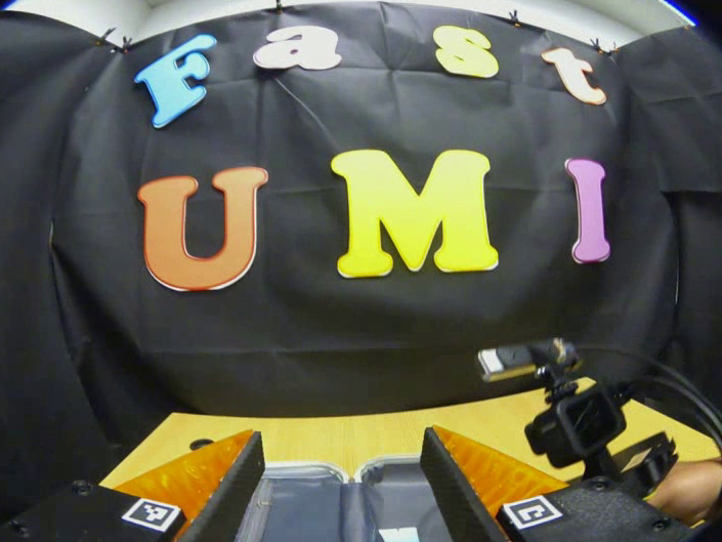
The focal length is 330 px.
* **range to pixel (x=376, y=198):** 26.4 inches.
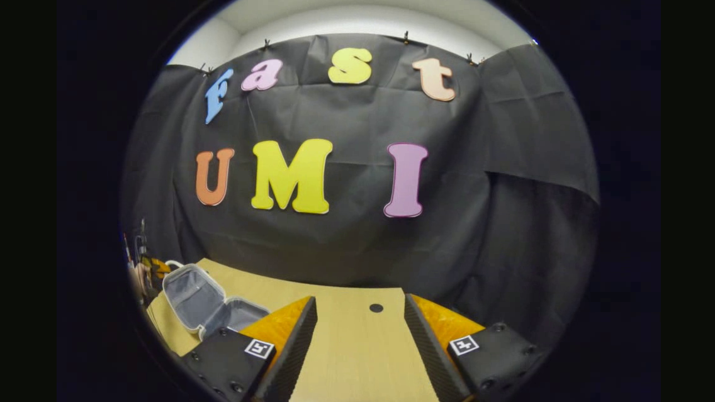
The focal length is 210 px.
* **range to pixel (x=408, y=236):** 32.9 inches.
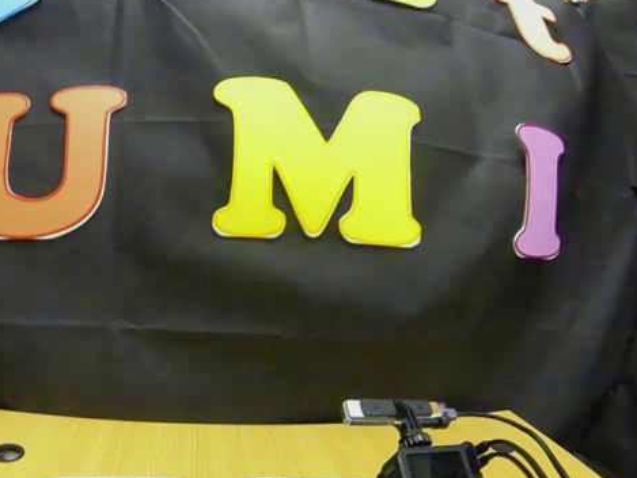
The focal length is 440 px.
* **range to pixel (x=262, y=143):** 26.8 inches.
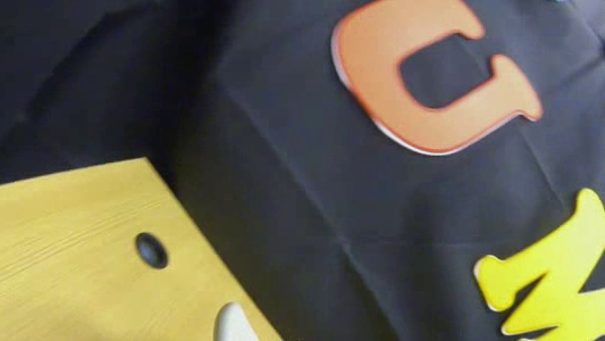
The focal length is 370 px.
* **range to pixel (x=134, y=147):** 22.9 inches.
